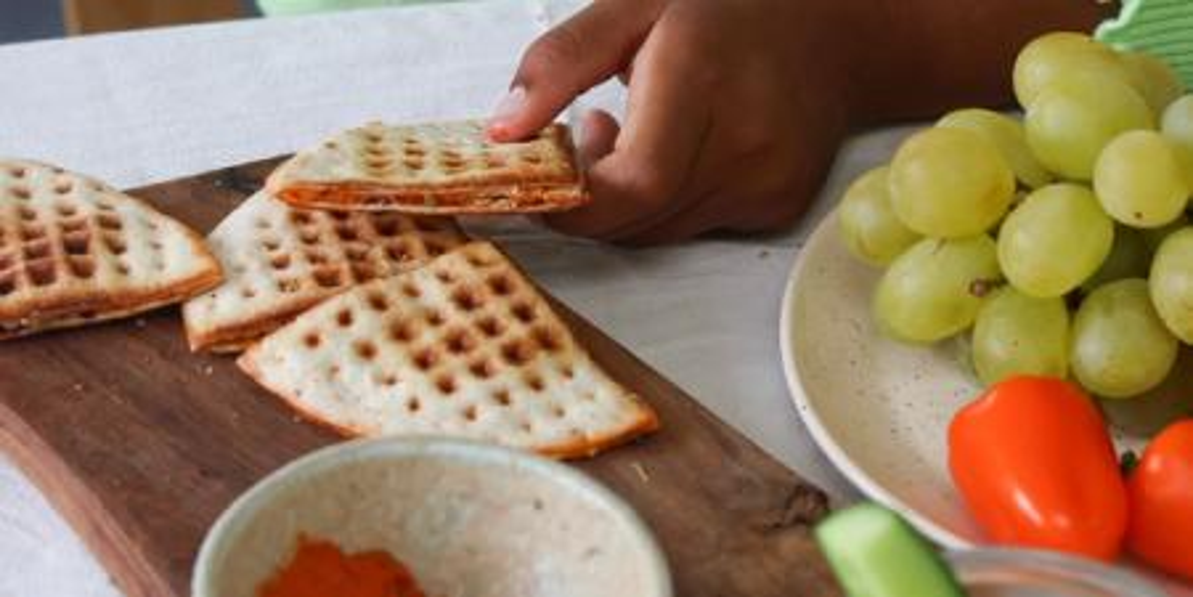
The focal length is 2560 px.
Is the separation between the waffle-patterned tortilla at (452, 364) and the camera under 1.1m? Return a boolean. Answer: True
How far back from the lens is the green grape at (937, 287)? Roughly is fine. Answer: 0.63m
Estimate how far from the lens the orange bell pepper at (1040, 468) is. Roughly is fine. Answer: 0.56m
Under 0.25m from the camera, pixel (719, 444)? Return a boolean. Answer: False
